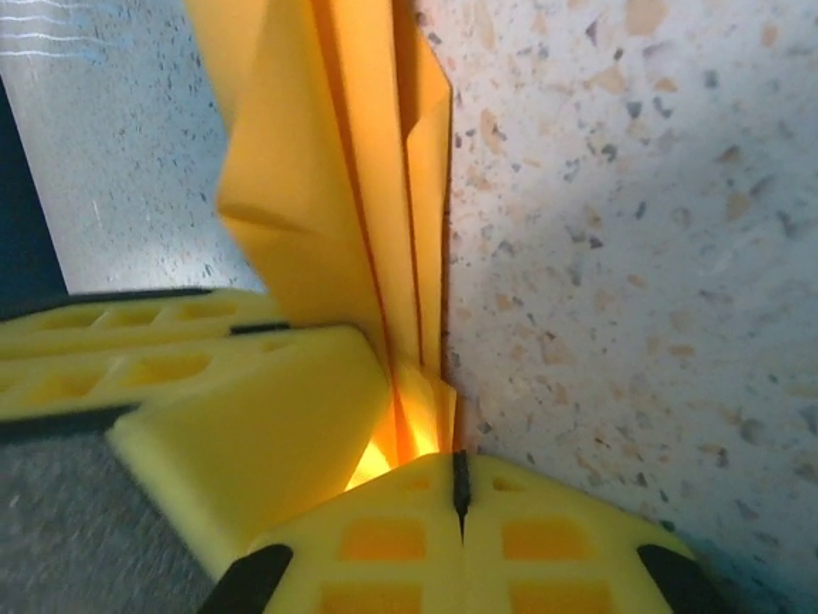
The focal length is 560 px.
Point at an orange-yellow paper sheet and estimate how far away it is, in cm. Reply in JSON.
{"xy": [332, 90], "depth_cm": 8.1}
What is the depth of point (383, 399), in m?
0.09
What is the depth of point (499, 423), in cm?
8.6
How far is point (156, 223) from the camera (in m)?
0.22
